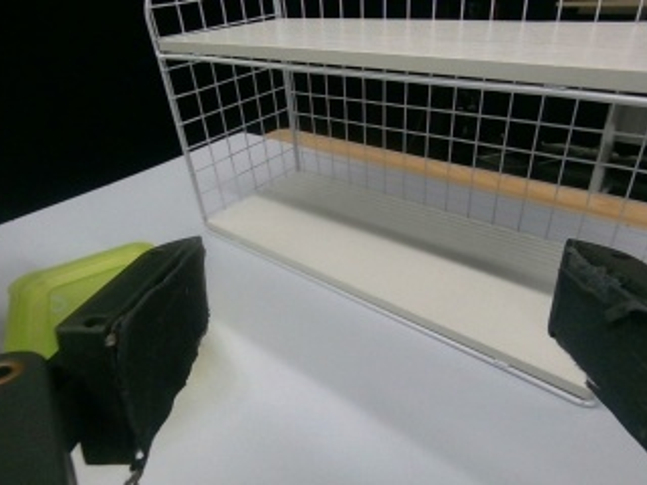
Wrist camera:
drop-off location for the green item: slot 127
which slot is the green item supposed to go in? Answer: slot 127
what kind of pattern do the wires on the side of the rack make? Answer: a square grid
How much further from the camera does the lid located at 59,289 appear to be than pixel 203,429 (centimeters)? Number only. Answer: 7.0
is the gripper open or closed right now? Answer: the gripper is open.
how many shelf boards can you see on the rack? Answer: there are two shelf boards.
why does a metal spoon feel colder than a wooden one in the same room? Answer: metal conducts heat away from your hand faster than wood does.
